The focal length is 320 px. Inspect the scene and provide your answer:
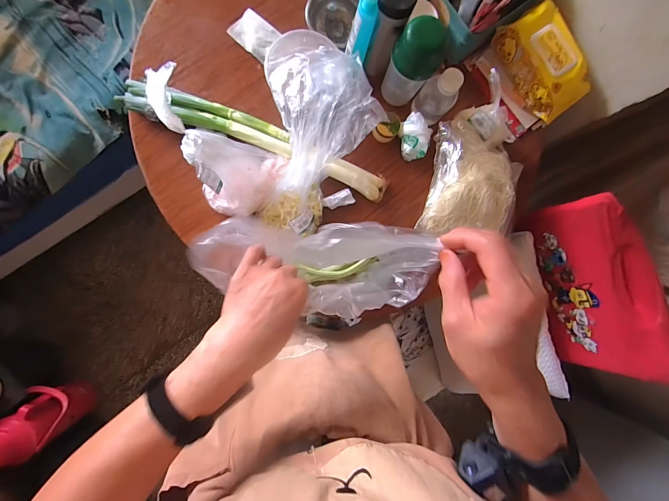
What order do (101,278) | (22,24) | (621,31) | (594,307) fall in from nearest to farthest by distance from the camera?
(621,31)
(594,307)
(22,24)
(101,278)

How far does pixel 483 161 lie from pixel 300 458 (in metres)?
0.59

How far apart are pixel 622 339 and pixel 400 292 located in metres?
0.72

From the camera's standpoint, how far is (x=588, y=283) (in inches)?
28.01

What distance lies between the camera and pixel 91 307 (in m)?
1.25

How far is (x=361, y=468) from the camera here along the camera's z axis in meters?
0.28

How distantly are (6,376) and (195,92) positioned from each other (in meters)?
1.11

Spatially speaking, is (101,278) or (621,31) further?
(101,278)

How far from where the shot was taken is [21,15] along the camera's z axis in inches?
33.16

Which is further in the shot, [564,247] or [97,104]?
[97,104]

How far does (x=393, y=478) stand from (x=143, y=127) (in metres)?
0.69

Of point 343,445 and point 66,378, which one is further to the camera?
point 66,378

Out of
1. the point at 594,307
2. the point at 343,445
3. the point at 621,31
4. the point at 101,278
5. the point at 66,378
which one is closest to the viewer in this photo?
the point at 343,445

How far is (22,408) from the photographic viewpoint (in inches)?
39.73

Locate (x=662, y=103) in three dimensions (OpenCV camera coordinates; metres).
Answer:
(0.768, -0.345, 0.739)

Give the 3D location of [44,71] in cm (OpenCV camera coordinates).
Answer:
(-78.3, -48.3, 85.1)

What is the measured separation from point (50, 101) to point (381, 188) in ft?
3.07

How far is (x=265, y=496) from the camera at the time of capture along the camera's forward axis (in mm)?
246

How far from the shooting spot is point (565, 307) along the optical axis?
30.71 inches

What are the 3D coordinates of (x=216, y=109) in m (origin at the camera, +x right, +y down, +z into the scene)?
(-0.221, -0.264, 0.593)

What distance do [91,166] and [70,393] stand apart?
84.3 centimetres

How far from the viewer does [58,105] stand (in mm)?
863

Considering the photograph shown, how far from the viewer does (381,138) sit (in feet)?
2.20
